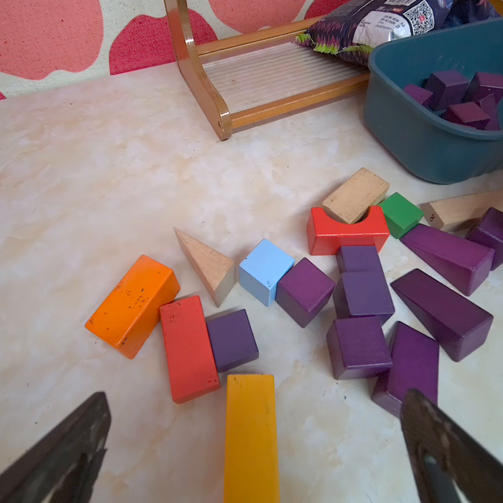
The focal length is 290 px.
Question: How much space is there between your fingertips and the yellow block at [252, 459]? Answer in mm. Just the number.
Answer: 85

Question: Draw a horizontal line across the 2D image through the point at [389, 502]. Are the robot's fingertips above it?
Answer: yes

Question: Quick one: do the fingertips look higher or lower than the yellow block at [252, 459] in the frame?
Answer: higher

